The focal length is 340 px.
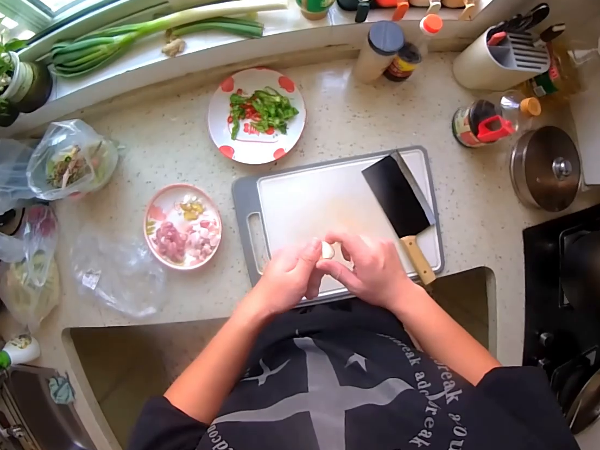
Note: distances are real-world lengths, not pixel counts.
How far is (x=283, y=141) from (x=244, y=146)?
0.271 feet

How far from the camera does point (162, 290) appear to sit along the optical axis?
71.7 centimetres

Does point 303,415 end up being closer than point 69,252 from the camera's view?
Yes

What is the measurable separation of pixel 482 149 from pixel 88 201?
0.971 meters

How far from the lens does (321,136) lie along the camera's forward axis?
70.5 centimetres

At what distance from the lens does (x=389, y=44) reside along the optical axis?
492 millimetres

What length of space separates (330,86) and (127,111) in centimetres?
47.3

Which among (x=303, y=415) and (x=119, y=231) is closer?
(x=303, y=415)

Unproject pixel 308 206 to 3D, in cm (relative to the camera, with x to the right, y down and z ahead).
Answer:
(1.9, -4.0, 70.1)

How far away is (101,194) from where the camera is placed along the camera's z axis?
711mm

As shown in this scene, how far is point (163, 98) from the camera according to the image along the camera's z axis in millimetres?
674

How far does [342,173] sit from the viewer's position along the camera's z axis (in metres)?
0.694

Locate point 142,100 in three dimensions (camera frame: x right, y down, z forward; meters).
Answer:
(-0.359, -0.276, 0.663)

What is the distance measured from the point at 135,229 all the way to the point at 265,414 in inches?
22.51

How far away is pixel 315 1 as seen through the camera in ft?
1.452

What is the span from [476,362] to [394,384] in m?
0.153

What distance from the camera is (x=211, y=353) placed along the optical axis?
40.6 centimetres

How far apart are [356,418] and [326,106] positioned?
60.7 centimetres

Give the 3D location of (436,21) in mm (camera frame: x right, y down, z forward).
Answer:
(221, -326, 438)

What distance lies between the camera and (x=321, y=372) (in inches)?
15.18
